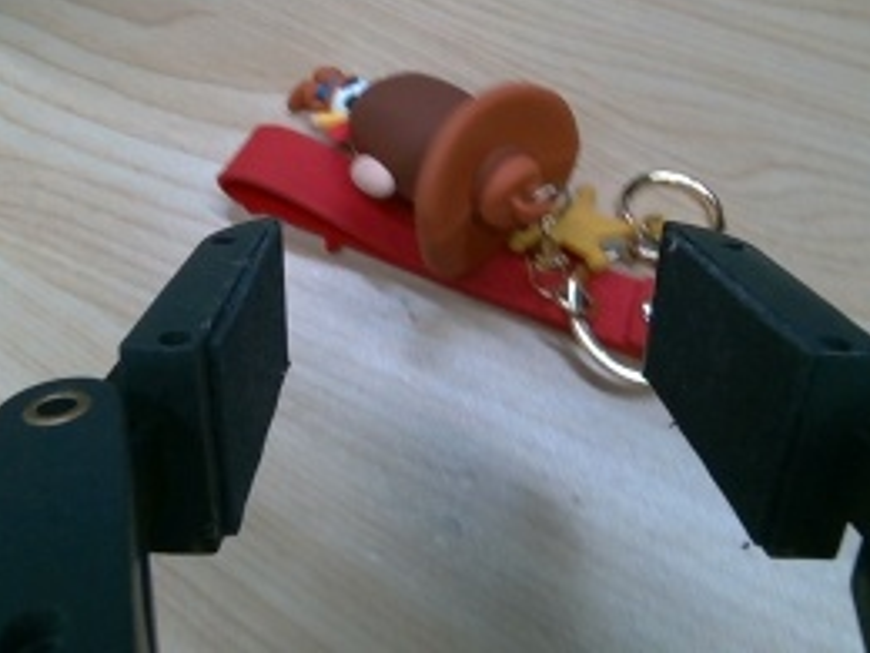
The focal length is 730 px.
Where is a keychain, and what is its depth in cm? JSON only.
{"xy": [429, 185], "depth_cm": 12.6}
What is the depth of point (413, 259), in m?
0.151
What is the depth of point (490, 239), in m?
0.144
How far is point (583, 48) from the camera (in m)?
0.194
